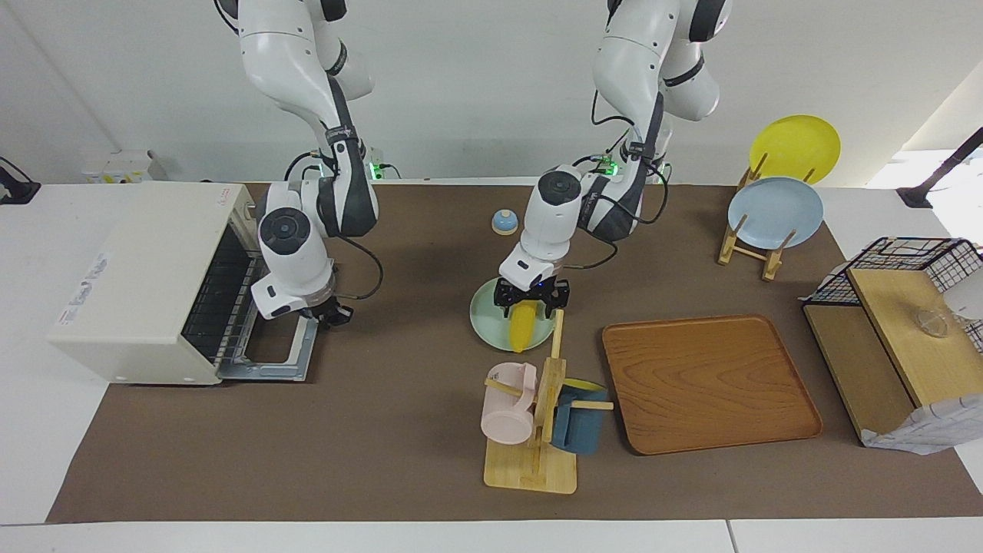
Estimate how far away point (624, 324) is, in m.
0.99
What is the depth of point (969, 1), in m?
1.53
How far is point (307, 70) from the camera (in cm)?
71.6
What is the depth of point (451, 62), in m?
1.61
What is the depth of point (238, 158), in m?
1.91
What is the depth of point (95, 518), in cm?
77.5
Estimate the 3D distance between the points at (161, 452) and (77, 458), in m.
0.14
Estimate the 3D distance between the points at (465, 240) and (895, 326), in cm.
85.5
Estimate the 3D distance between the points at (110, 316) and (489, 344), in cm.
64.9
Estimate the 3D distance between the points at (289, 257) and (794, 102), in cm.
193.9
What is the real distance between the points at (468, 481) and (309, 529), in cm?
26.7
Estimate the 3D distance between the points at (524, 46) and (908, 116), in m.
1.56
